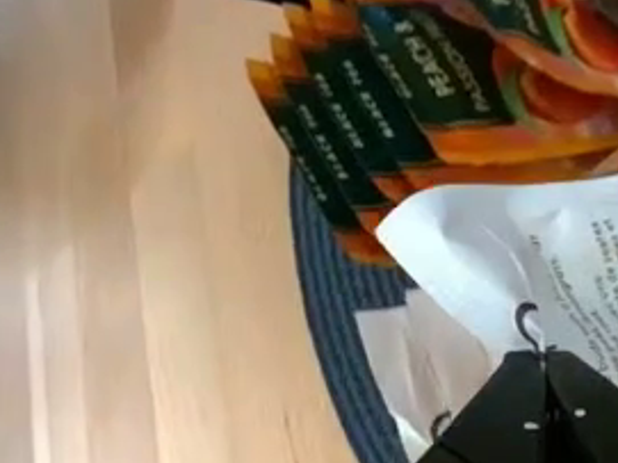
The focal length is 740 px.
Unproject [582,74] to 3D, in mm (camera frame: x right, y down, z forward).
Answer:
(56, -33, 146)

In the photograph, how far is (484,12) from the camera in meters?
0.156

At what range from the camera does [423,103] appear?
0.503 ft

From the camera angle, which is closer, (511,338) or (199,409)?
(511,338)

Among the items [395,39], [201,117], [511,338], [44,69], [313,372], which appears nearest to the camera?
[511,338]

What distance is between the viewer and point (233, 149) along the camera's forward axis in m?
0.318

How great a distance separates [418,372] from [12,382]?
1.088 ft

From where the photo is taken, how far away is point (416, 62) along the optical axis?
15.9 centimetres

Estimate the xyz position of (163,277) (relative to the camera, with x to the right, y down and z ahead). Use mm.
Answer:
(-59, 20, 334)

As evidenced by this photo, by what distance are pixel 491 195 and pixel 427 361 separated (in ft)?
0.099

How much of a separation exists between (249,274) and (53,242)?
0.152 m

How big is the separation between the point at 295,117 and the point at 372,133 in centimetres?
1.9

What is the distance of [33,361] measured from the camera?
15.62 inches

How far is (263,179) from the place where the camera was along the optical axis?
30.1 cm

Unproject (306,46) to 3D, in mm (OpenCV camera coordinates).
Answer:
(0, -41, 169)

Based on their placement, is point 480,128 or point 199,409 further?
point 199,409

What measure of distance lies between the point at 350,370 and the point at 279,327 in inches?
1.65

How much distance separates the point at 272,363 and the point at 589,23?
0.560 ft

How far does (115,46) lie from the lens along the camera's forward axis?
1.319 feet

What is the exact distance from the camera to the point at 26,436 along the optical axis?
0.388 meters

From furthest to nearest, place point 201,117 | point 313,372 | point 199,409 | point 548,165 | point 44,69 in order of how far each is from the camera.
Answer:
point 44,69
point 201,117
point 199,409
point 313,372
point 548,165

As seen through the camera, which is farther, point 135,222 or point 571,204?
point 135,222

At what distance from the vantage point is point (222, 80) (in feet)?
1.092
